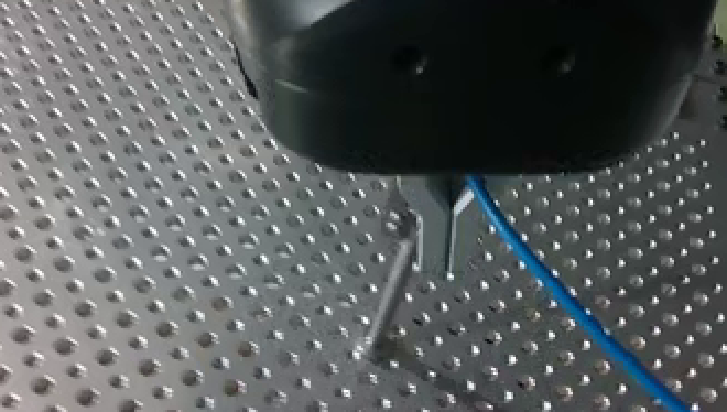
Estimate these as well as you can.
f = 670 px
Can you tell how much farther the camera is from pixel x=243, y=305 than from the upright post @ x=393, y=283 in centimeters? Number only. -> 5.6
Tell me how far into the scene the perforated desk @ x=89, y=212 sits, measured from the camera. (in centimeters) Number only. -> 36.2
Guess how far pixel x=236, y=69 is from the lens. (in centimeters) Number only. -> 43.7
Is pixel x=479, y=355 farther from the camera than pixel x=190, y=89, or is it the other way around? -> pixel x=190, y=89
More than 10 cm between the camera and pixel x=153, y=364? Answer yes or no. -> Yes
